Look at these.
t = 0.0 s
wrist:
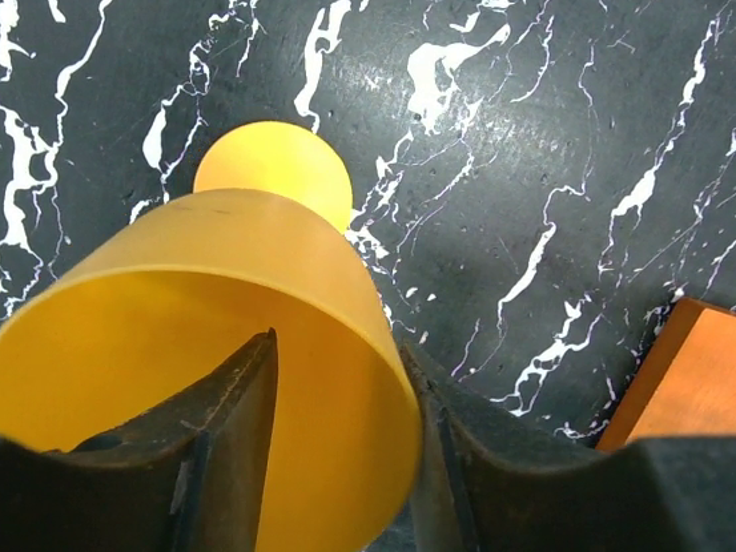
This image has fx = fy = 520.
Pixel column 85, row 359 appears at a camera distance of 0.132m.
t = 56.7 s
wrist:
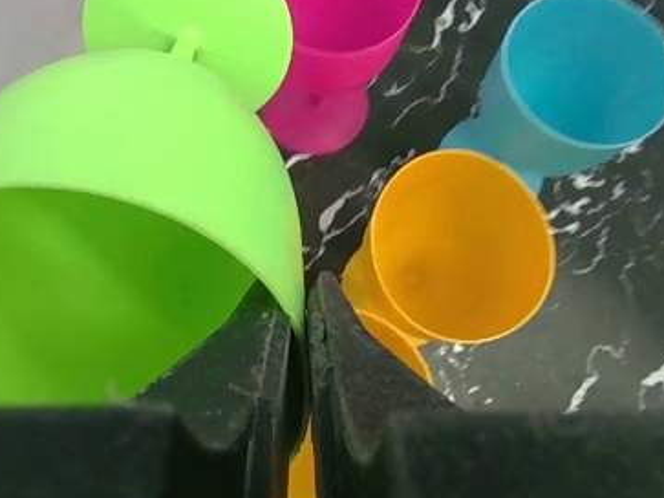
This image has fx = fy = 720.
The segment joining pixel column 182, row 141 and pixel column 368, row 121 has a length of 0.376m.
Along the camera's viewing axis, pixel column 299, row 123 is 0.481m out.
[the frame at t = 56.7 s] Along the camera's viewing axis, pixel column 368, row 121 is 0.493m out.
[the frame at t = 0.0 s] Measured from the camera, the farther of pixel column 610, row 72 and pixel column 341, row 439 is pixel column 610, row 72.
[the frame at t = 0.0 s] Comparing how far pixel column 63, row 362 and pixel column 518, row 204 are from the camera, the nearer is pixel column 63, row 362.
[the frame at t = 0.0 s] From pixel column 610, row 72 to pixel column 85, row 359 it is 0.253m.
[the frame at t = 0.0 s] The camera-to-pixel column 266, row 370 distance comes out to 0.129m.
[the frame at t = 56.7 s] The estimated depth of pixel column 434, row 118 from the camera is 0.496m.
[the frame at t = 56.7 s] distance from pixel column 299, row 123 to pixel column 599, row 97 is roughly 0.192m
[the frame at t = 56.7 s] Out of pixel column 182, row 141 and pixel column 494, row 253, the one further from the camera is pixel column 494, row 253.
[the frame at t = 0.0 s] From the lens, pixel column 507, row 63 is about 0.244m away.
